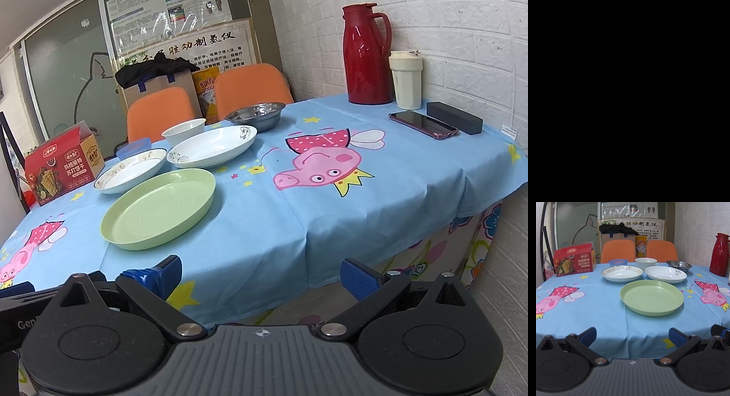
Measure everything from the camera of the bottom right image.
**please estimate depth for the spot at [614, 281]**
397 mm.

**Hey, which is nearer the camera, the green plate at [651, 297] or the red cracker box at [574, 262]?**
The green plate.

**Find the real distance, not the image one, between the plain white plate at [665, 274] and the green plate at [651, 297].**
230 mm.

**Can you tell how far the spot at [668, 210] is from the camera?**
1167 mm.

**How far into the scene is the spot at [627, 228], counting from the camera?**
1206 mm.

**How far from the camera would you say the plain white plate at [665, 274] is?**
499 mm.

